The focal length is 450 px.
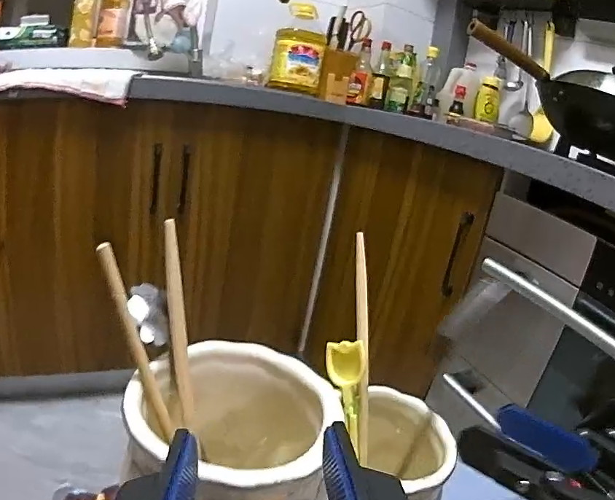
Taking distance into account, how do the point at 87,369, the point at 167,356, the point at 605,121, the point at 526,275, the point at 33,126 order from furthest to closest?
the point at 87,369 → the point at 33,126 → the point at 605,121 → the point at 526,275 → the point at 167,356

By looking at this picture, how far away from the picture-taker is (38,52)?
1130 millimetres

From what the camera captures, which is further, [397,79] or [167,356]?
[397,79]

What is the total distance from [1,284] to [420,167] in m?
0.913

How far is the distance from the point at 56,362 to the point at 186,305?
36.1 cm

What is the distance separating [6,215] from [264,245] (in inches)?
23.89

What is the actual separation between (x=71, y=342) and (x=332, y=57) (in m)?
1.143

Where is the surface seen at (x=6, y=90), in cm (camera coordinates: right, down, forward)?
(-55.1, -33.4, 67.9)

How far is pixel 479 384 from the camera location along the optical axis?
69.8cm

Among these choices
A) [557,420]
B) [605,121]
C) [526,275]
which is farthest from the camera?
[605,121]

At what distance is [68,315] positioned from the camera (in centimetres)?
92.4

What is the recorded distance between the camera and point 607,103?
652 mm

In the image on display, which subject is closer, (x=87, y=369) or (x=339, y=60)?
(x=87, y=369)

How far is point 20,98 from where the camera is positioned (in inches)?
28.37

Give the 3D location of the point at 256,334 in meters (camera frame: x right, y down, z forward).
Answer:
(-0.138, 0.227, 1.186)

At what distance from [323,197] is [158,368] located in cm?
97.5

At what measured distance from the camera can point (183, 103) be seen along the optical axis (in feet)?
2.912

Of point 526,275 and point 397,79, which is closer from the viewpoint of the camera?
point 526,275

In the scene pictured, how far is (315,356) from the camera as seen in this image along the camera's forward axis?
47.26 inches

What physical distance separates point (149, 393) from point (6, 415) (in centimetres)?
105.7

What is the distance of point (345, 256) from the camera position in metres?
1.082

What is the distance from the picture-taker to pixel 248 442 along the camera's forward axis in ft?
0.651

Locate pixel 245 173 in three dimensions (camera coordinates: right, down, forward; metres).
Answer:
(-0.137, -0.176, 1.009)
